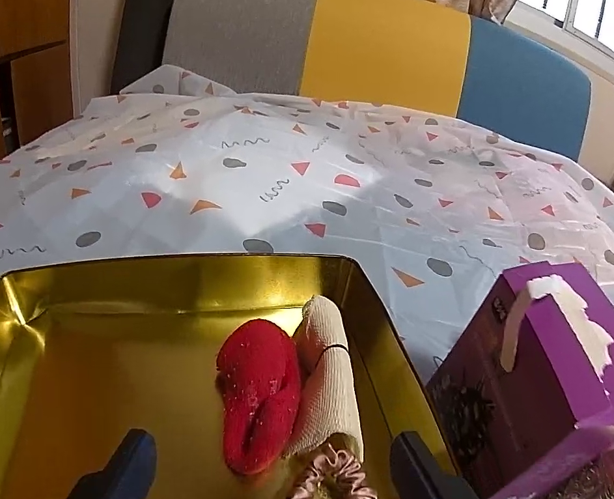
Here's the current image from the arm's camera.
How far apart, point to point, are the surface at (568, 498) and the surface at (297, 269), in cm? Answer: 24.6 centimeters
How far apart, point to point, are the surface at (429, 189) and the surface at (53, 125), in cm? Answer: 125.6 centimeters
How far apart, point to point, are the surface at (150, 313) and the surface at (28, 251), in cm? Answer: 17.6 centimeters
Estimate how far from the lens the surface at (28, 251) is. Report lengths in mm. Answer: 337 millimeters
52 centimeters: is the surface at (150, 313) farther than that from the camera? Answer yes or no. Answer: No
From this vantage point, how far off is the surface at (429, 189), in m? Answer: 0.636 meters
